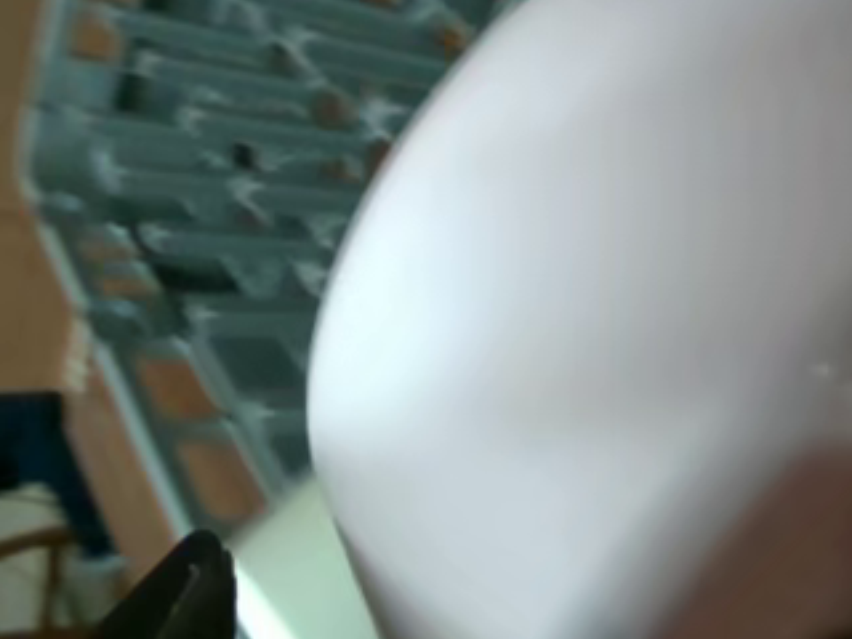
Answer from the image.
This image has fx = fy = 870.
1. How far does the hand need to go straight ahead to be even with the rack at pixel <227, 107> (mm)? Answer in JSON.
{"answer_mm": 361}
2. Determine whether the gripper is lined up with the rack at pixel <227, 107> to a tolerance of 40 mm. Answer in JSON.
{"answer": false}
